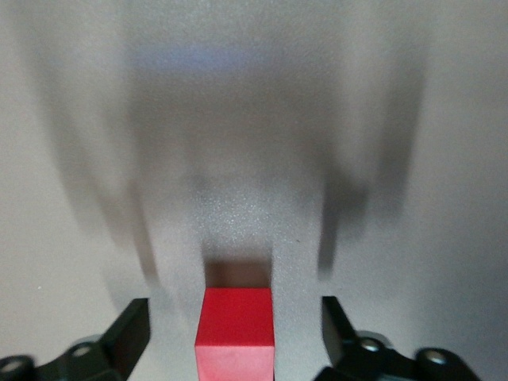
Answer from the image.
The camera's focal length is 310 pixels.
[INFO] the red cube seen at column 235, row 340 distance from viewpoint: 133 mm.
